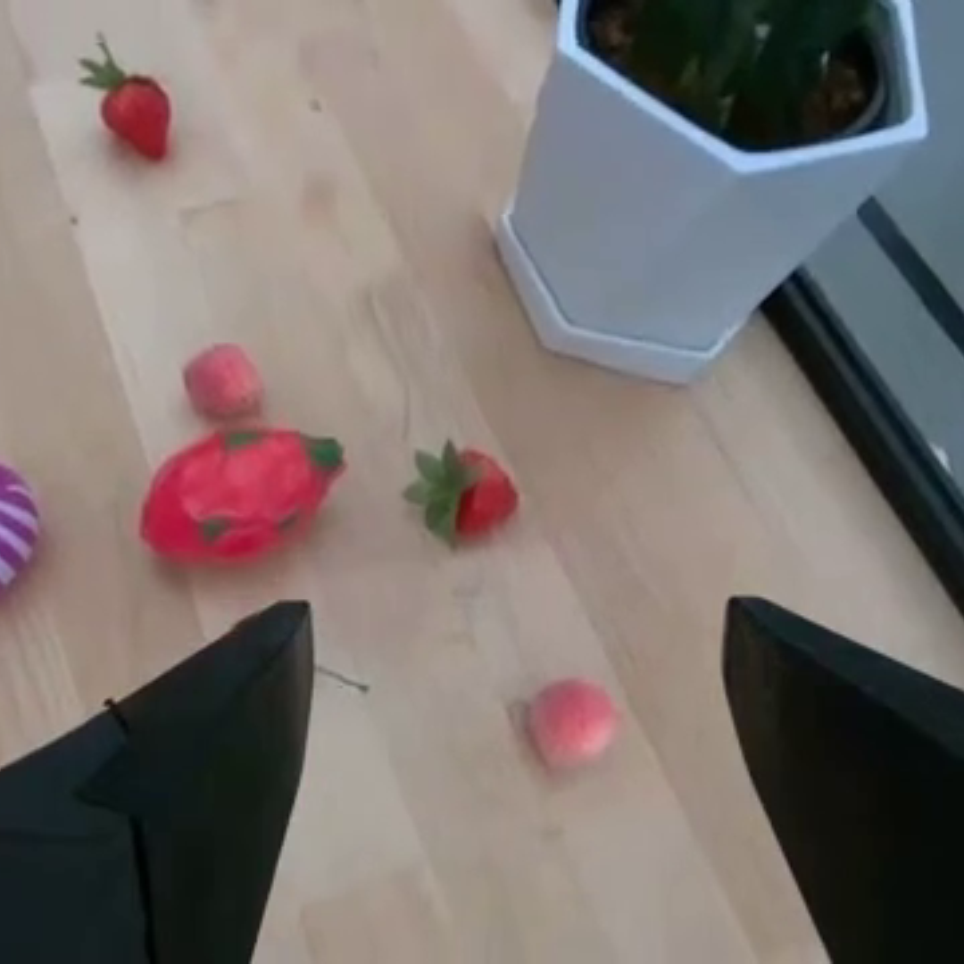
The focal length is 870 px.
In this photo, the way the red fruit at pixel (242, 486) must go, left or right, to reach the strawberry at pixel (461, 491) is right.
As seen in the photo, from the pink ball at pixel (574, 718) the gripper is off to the left.
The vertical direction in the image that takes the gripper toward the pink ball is down.
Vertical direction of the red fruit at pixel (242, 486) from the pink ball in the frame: up
